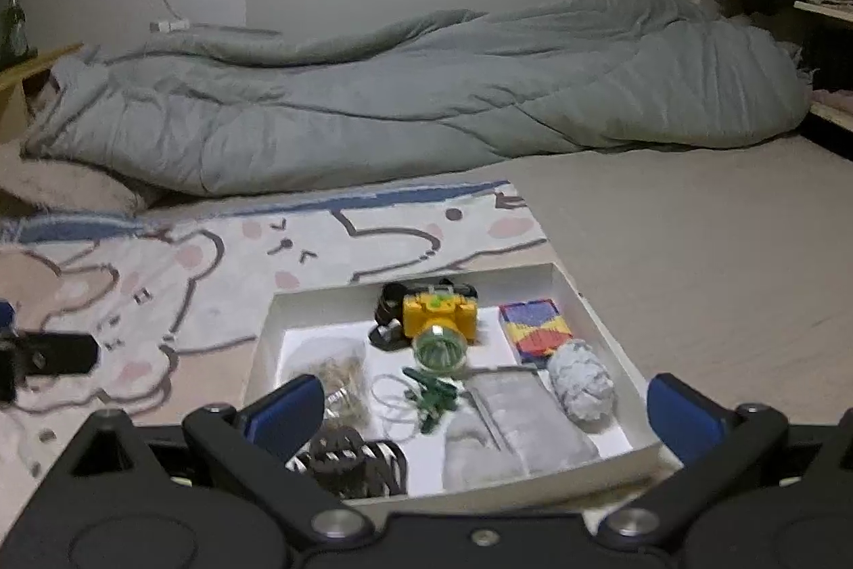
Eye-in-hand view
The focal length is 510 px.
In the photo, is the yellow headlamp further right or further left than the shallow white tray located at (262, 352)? right
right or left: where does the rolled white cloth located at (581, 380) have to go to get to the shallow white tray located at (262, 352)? left
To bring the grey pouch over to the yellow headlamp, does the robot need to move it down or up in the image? up
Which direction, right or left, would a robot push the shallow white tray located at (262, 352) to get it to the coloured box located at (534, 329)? right
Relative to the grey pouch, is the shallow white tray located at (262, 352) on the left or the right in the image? left
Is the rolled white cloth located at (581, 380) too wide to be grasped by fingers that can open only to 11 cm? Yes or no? no
